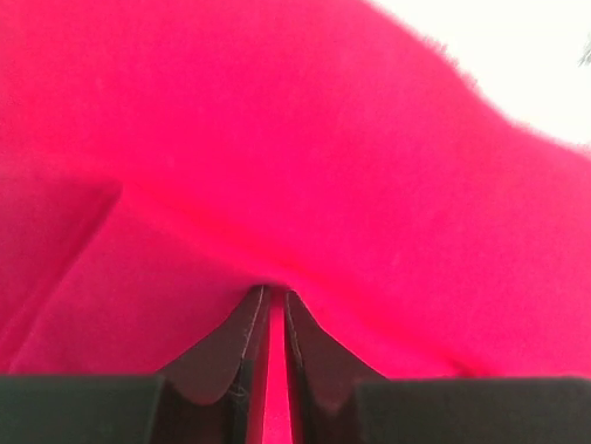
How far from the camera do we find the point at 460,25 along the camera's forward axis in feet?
0.547

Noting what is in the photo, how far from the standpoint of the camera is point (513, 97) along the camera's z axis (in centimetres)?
18.5

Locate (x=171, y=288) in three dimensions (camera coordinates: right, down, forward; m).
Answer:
(-0.039, 0.021, 0.144)

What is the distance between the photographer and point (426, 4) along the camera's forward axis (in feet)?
0.523

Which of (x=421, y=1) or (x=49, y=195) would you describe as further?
(x=421, y=1)

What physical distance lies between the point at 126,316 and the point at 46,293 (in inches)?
0.97

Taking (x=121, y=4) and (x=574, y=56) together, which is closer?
(x=121, y=4)

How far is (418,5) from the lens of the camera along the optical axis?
0.519 feet

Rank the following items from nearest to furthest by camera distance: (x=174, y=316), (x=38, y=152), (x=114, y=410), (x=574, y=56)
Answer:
(x=114, y=410), (x=38, y=152), (x=174, y=316), (x=574, y=56)

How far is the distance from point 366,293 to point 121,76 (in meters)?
0.110

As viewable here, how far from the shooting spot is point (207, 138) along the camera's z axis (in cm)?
13.9

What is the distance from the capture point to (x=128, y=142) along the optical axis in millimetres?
131

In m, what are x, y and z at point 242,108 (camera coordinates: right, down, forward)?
(-0.016, -0.034, 0.141)

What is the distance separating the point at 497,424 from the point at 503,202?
0.176m

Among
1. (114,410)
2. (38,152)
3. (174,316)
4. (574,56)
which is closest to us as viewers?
(114,410)

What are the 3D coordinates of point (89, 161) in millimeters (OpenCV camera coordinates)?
(-59, -17, 129)

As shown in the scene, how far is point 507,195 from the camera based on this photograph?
19.0 centimetres

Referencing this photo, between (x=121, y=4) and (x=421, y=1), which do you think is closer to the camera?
(x=121, y=4)

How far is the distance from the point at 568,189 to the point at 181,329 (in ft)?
0.567

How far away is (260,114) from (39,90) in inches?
2.43

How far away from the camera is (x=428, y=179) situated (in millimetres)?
172

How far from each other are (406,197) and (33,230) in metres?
0.123

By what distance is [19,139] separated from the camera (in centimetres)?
12.0
